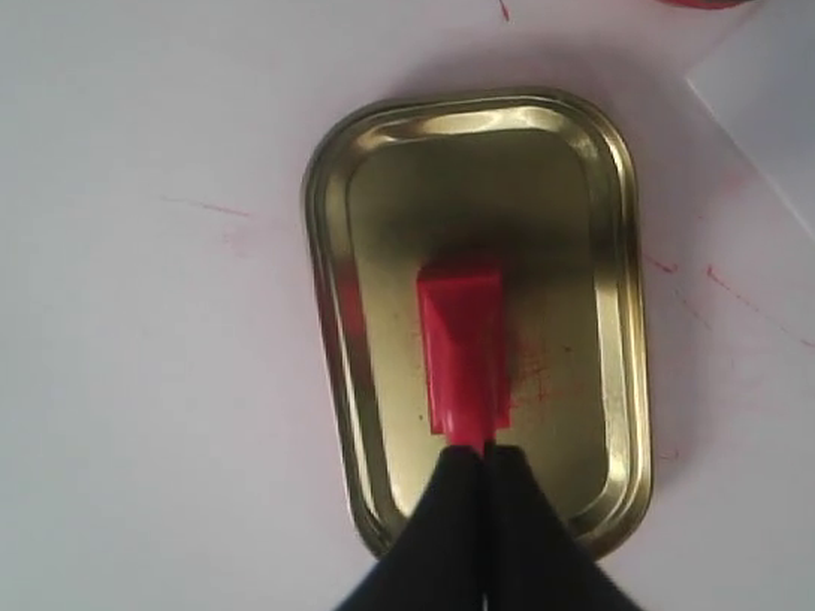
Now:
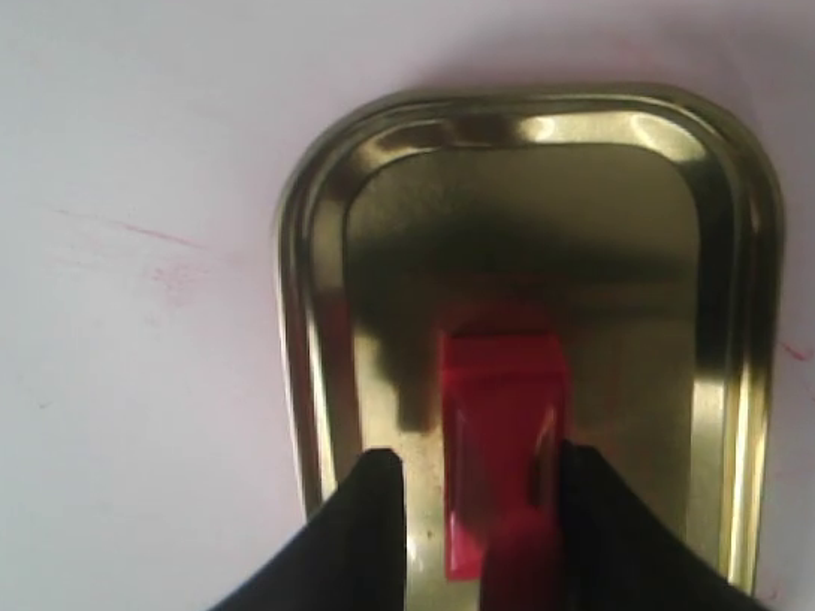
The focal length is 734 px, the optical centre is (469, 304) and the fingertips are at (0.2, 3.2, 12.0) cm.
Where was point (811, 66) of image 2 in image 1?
[645, 69]
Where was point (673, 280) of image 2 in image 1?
[571, 219]
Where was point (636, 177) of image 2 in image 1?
[538, 151]
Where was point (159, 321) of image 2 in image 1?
[226, 271]
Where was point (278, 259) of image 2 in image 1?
[305, 218]
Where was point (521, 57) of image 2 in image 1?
[454, 76]
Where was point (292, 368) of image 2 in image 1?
[318, 295]
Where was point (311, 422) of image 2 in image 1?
[334, 332]
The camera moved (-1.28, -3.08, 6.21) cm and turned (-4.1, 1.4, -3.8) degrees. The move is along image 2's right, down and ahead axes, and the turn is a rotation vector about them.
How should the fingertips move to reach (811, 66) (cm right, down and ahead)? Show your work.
Same point in image 1: (645, 69)
Lens distortion: small
Corrected for the turn = (645, 69) rotated by (4.1, -1.4, 3.8) degrees = (648, 23)
Parallax in x = 648 − 811 = -163 px
Pixels from centre = 648 − 469 = 179 px
Depth = (focal length × move right − pixels from centre × move ahead) ÷ parallax = (734 × (-1.28) − 179 × 6.21) ÷ (-163) = (-939.52 − 1111.59) ÷ (-163) = -2051.11 ÷ (-163) = 12.6 cm
Right of the camera = (x − centre x) × depth ÷ focal length = (811 − 469) × 12.6 ÷ 734 = 5.9 cm
Down from the camera = (y − centre y) × depth ÷ focal length = (66 − 304) × 12.6 ÷ 734 = -4.1 cm
From the fingertips = (right, down, depth) − fingertips = (5.9, -4.1, 12.6) − (0.2, 3.2, 12.0) = (5.7, -7.3, 0.6) cm
Between the fingers? no
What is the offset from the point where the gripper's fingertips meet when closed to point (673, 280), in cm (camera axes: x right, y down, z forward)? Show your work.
Same point in image 1: (571, 219)
Lens distortion: small
Corrected for the turn = (571, 219) rotated by (4.1, -1.4, 3.8) degrees = (561, 172)
Parallax in x = 561 − 673 = -112 px
Pixels from centre = 561 − 469 = 92 px
Depth = (focal length × move right − pixels from centre × move ahead) ÷ parallax = (734 × (-1.28) − 92 × 6.21) ÷ (-112) = (-939.52 − 571.32) ÷ (-112) = -1510.84 ÷ (-112) = 13.5 cm
Right of the camera = (x − centre x) × depth ÷ focal length = (673 − 469) × 13.5 ÷ 734 = 3.8 cm
Down from the camera = (y − centre y) × depth ÷ focal length = (280 − 304) × 13.5 ÷ 734 = -0.4 cm
From the fingertips = (right, down, depth) − fingertips = (3.8, -0.4, 13.5) − (0.2, 3.2, 12.0) = (3.6, -3.6, 1.5) cm
Between the fingers? no
